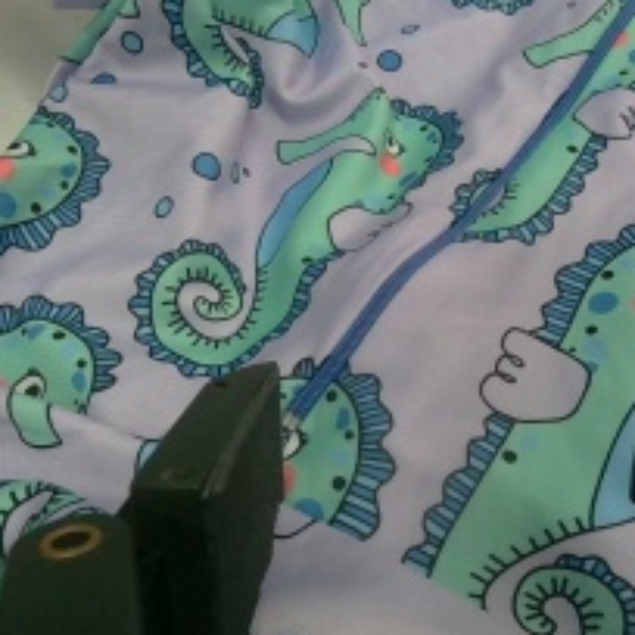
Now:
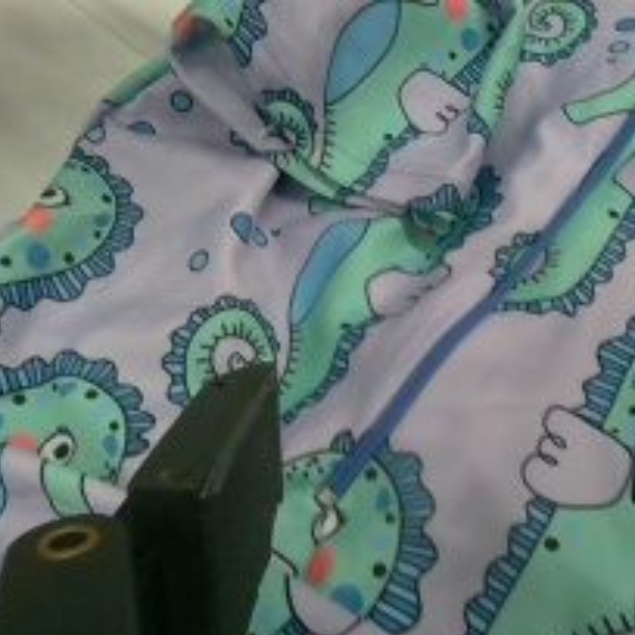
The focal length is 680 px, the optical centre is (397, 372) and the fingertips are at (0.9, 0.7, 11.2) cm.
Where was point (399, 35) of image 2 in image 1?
out of view
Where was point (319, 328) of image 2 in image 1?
[283, 266]
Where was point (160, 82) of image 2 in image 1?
[112, 28]
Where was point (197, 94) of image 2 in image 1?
[150, 35]
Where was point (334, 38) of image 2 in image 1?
out of view
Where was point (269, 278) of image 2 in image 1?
[233, 223]
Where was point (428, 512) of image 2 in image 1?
[386, 427]
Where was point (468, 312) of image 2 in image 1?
[427, 245]
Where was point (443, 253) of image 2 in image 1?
[405, 193]
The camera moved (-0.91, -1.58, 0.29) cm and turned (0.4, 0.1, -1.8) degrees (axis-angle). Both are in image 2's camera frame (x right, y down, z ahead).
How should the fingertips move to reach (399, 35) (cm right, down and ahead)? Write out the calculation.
Match in image 1: out of view, so can't triangulate
Depth by eye: about 20.8 cm
Right of the camera = (x - centre x) * depth / focal length = (399 - 397) * 20.8 / 680 = 0.1 cm
Down from the camera = (y - centre y) * depth / focal length = (35 - 372) * 20.8 / 680 = -10.3 cm
From the fingertips = (right, down, depth) - fingertips = (0.1, -10.3, 20.8) - (0.9, 0.7, 11.2) = (-0.8, -11.0, 9.6) cm
If I closed now, would that point be between the fingertips? no
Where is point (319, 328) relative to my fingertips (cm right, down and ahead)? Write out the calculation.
Match in image 1: (283, 266)
Lens distortion: small
With the camera's turn undone = (283, 266) rotated by (-0.4, -0.1, 1.8) degrees = (285, 267)
Parallax in y = 267 - 328 = -61 px
Pixels from centre = 267 - 372 = -105 px
Depth = (focal length * move down - pixels from centre * move ahead) / parallax = (680 * (-1.58) - (-105) * 0.29) / (-61) = (-1074.4 - (-30.45)) / (-61) = -1043.95 / (-61) = 17.1 cm
Right of the camera = (x - centre x) * depth / focal length = (319 - 397) * 17.1 / 680 = -2.0 cm
Down from the camera = (y - centre y) * depth / focal length = (328 - 372) * 17.1 / 680 = -1.1 cm
From the fingertips = (right, down, depth) - fingertips = (-2.0, -1.1, 17.1) - (0.9, 0.7, 11.2) = (-2.9, -1.8, 5.9) cm
If I closed now, would that point be between the fingertips? no
